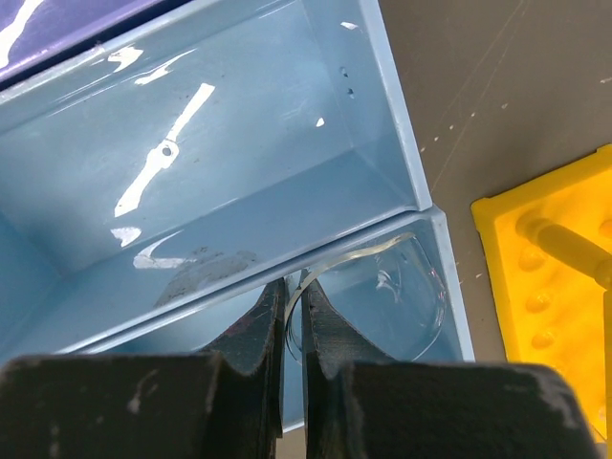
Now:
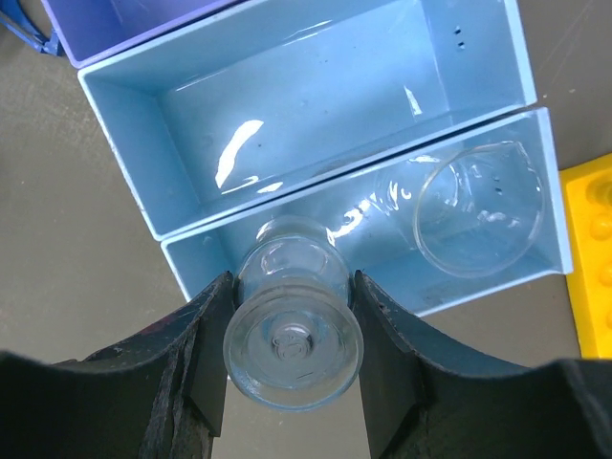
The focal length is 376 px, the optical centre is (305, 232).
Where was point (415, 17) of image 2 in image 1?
[302, 29]
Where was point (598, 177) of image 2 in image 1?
[528, 210]
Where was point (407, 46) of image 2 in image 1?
[296, 68]
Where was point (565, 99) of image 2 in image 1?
[496, 117]
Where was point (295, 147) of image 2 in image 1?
[173, 204]
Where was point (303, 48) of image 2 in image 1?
[159, 81]
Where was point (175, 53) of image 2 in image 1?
out of view
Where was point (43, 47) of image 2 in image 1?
out of view
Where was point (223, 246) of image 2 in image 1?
hidden
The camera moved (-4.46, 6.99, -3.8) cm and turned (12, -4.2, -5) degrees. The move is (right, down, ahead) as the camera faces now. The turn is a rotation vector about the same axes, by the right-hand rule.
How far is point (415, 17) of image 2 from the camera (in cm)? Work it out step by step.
Match in image 1: (302, 29)
Lens distortion: small
Without the rotation = (302, 29) rotated by (-12, 4.2, 5) degrees = (342, 123)
Parallax in y = 123 − 17 = 106 px
Pixels from centre = 123 − 232 = -109 px
Depth = (focal length × move down − pixels from centre × move ahead) / parallax = (376 × 6.99 − (-109) × (-3.8)) / 106 = (2628.24 − 414.2) / 106 = 2214.04 / 106 = 20.9 cm
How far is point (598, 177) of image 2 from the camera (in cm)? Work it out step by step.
Match in image 1: (528, 210)
Lens distortion: small
Without the rotation = (528, 210) rotated by (-12, 4.2, 5) degrees = (569, 312)
Parallax in y = 312 − 177 = 135 px
Pixels from centre = 312 − 232 = 80 px
Depth = (focal length × move down − pixels from centre × move ahead) / parallax = (376 × 6.99 − 80 × (-3.8)) / 135 = (2628.24 − (-304)) / 135 = 2932.24 / 135 = 21.7 cm
